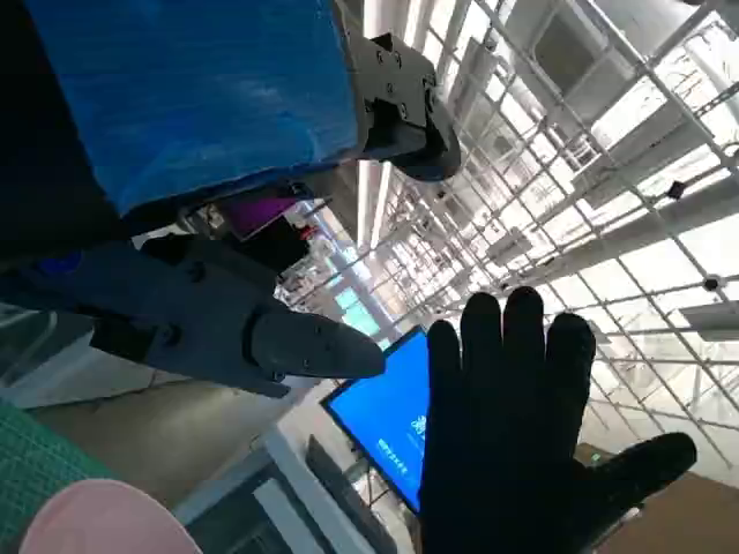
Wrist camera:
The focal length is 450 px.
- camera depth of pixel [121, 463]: 63 in
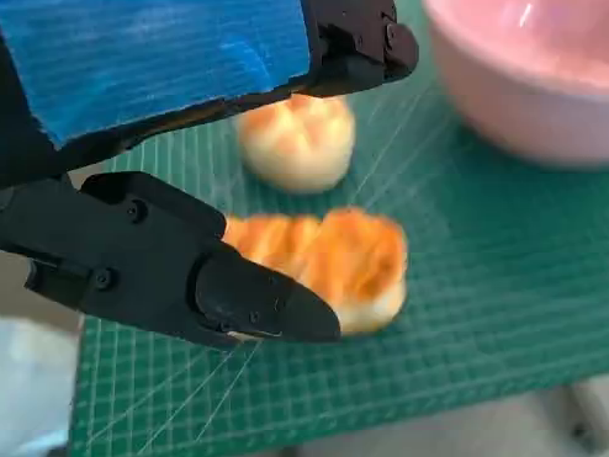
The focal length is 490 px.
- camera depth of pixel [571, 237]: 11 in
